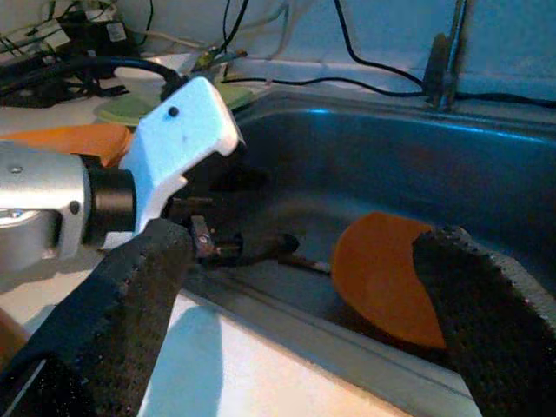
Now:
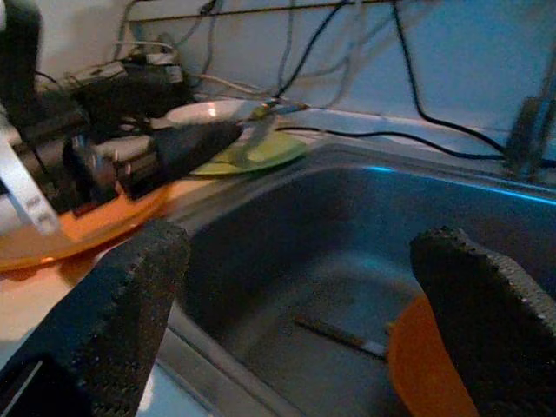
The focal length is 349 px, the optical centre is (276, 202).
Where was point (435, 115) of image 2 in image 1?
[367, 58]
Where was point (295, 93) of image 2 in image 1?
[240, 43]
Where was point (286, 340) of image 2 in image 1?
[249, 268]
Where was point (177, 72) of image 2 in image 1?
[120, 30]
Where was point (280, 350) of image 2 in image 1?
[244, 277]
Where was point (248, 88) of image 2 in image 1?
[194, 42]
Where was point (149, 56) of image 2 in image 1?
[87, 13]
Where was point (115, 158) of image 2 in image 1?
moved
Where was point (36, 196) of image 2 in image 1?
moved
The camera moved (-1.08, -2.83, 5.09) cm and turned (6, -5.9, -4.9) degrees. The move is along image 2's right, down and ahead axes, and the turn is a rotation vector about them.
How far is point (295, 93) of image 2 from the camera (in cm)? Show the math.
In image 1: (240, 43)
Lens distortion: small
Without the rotation = (240, 43) rotated by (-6, 5.9, 4.9) degrees = (288, 85)
Shift in y = 85 − 93 = -8 px, too small to triangulate
Depth by eye ≈ 64.0 cm
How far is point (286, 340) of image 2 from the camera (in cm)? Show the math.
In image 1: (249, 268)
Lens distortion: small
Without the rotation = (249, 268) rotated by (-6, 5.9, 4.9) degrees = (278, 305)
Shift in y = 305 − 340 = -35 px
Pixels from centre = 305 − 202 = 103 px
Depth = (focal length × move down − pixels from centre × move ahead) ÷ shift = (349 × (-2.83) − 103 × 5.09) ÷ (-35) = (-987.67 − 524.27) ÷ (-35) = -1511.94 ÷ (-35) = 43.2 cm
